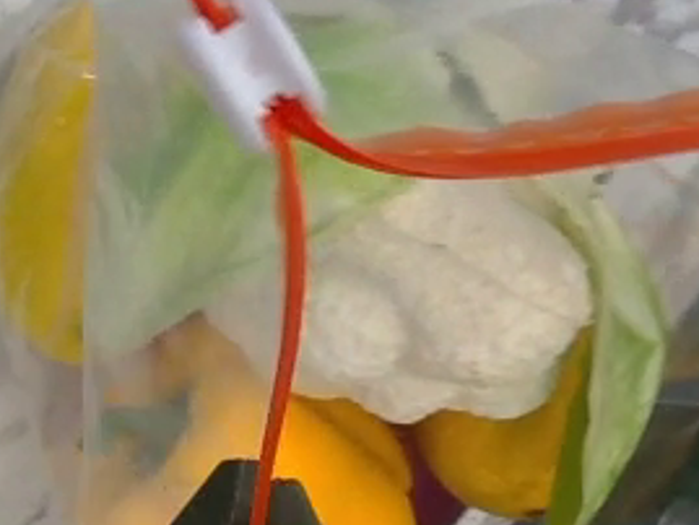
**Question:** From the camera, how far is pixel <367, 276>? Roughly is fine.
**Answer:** Approximately 189 millimeters

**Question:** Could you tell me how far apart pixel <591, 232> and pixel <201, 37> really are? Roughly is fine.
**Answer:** Approximately 127 millimeters

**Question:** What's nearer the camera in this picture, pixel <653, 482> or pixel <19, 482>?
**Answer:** Pixel <19, 482>

